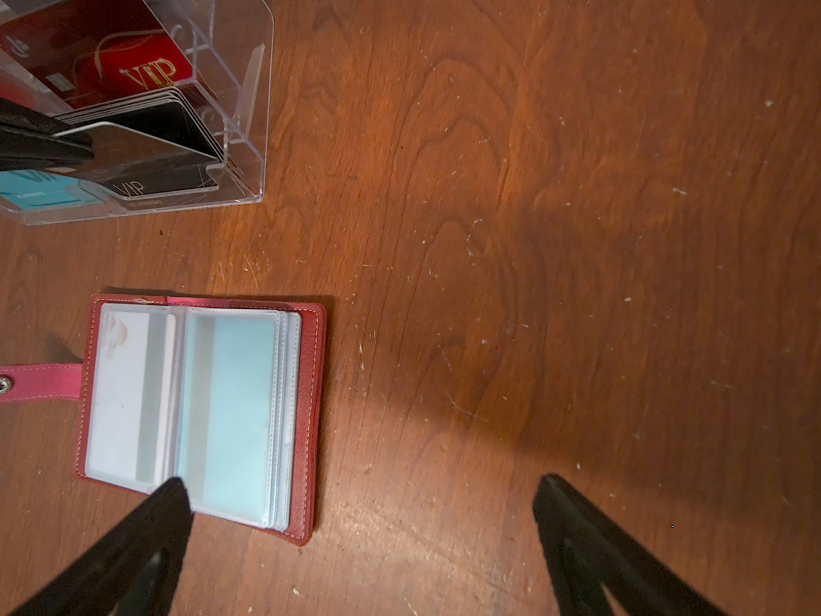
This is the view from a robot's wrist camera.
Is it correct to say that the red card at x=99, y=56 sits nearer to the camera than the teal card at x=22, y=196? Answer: yes
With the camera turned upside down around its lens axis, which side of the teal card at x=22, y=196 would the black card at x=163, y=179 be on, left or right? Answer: left
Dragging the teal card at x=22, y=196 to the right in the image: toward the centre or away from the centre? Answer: toward the centre
